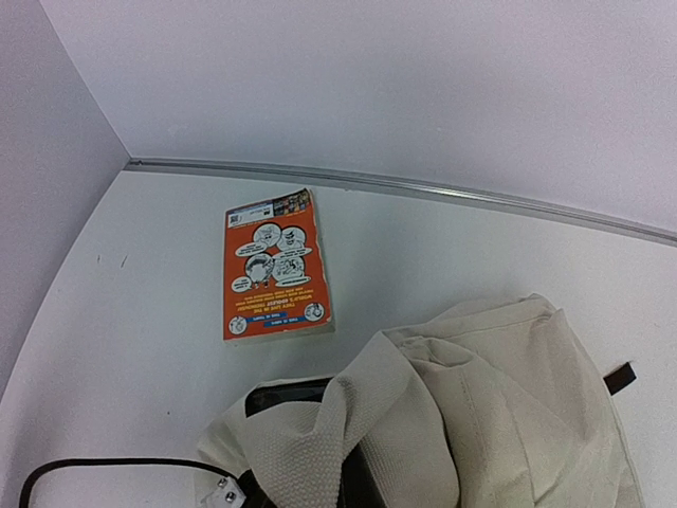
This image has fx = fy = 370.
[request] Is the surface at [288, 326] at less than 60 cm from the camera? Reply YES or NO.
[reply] YES
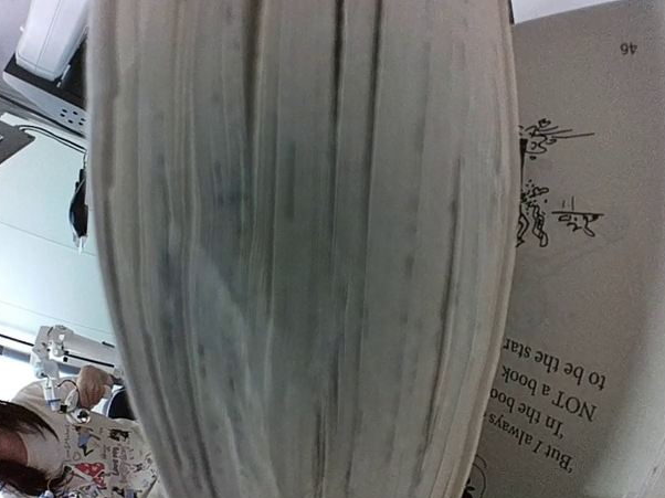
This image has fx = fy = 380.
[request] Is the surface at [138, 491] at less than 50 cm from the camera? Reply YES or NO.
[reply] NO
